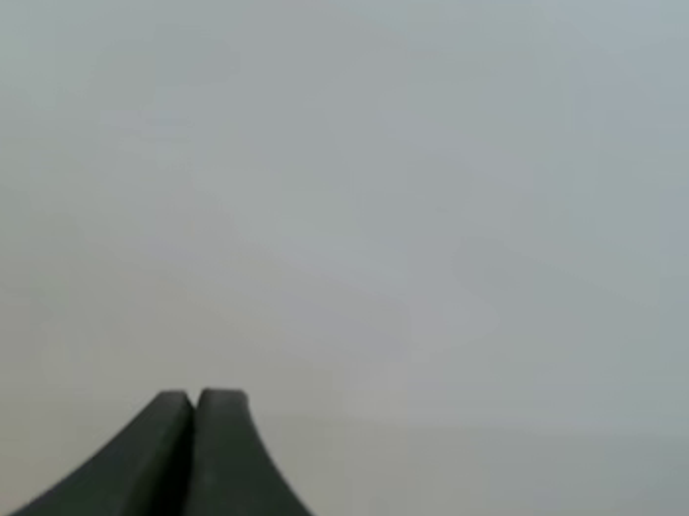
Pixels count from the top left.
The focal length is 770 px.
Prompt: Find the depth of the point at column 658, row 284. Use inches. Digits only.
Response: 10.5

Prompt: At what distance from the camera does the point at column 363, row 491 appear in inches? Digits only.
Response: 15.1

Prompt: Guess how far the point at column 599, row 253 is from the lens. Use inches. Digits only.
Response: 10.5

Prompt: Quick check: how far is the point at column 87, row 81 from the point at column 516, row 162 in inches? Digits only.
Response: 6.5

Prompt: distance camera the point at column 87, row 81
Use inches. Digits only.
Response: 11.4

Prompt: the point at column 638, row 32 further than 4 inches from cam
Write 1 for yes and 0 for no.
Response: 1

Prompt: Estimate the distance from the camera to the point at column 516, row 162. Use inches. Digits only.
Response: 10.0

